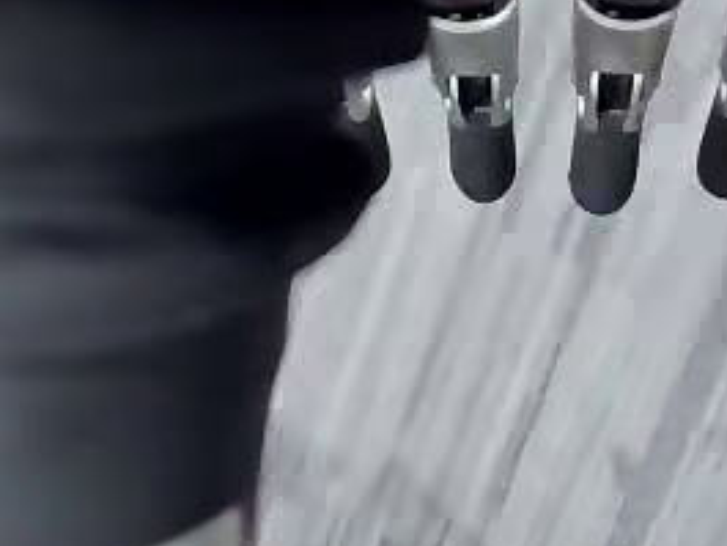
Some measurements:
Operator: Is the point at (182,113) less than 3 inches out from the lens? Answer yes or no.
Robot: yes
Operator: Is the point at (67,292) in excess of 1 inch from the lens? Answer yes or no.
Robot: yes
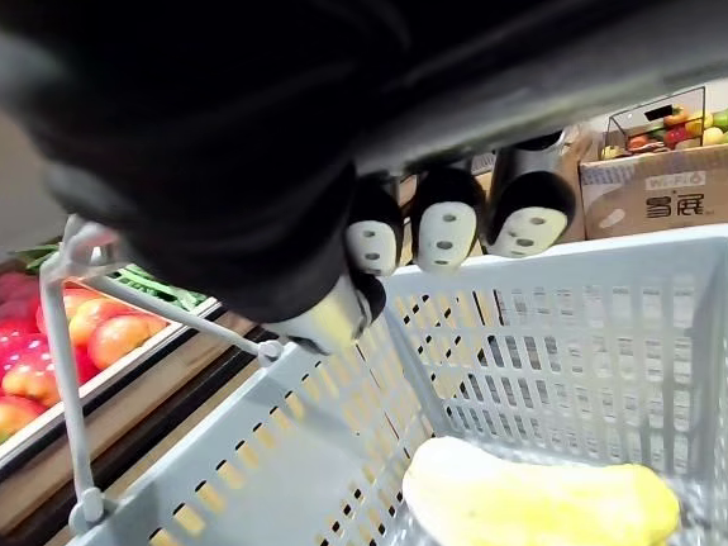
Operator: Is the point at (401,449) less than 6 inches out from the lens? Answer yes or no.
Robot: no
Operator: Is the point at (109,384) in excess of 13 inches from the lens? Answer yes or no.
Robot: yes
